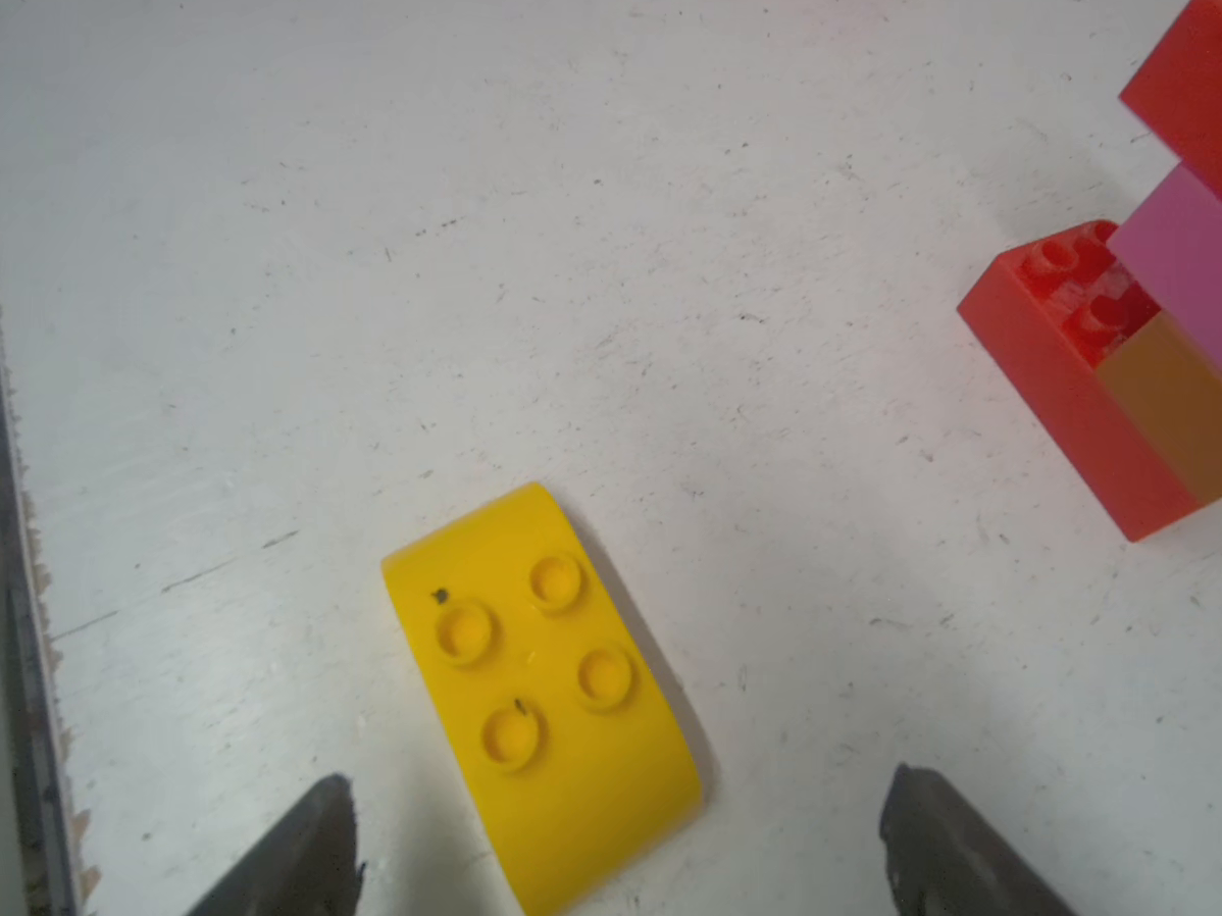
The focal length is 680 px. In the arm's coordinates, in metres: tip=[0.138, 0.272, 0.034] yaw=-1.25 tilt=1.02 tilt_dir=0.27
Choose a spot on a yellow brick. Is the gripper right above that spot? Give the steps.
Yellow brick: at (565, 735)
Going straight down, the gripper lands at: (596, 805)
Gap right in the picture ~ -0.005 m
Gap up in the picture ~ 0.008 m
Picture right, in the arm's axes = (cos(yaw), sin(yaw)) = (cos(-1.25), sin(-1.25)) = (0.315, -0.949)
Picture up, in the arm's axes = (-sin(yaw), cos(yaw)) = (0.949, 0.315)
Move = gap right * picture right + gap up * picture up = -0.005 * (0.315, -0.949) + 0.008 * (0.949, 0.315) = (0.006, 0.007) m
Target = tip + move = (0.138, 0.272) + (0.006, 0.007) = (0.144, 0.279) m
Length of the move = sqrt(0.006**2 + 0.007**2) = 0.009 m
Lined up (within 0.02 m)? 0.009 < 0.02, so yes
